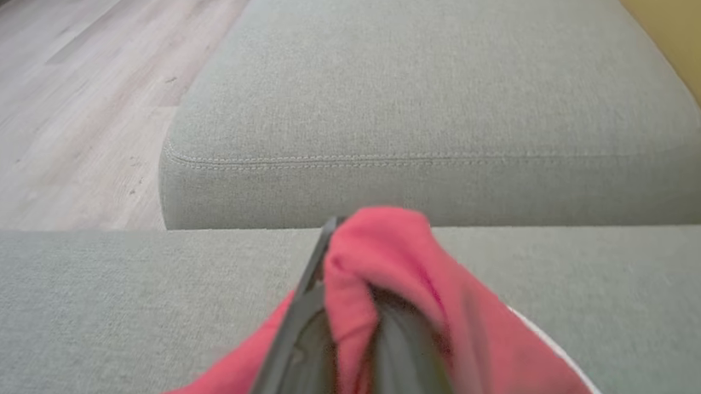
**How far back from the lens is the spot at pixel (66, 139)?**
about 108.1 centimetres

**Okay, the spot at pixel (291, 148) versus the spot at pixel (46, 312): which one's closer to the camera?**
the spot at pixel (46, 312)

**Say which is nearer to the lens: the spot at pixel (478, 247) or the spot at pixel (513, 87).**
the spot at pixel (478, 247)

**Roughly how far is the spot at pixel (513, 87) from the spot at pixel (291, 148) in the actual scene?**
about 21.5 centimetres

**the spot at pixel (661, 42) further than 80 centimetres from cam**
no

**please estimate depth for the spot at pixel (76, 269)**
about 27.9 centimetres

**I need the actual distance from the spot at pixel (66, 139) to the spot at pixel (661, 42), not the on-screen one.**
about 125.6 centimetres

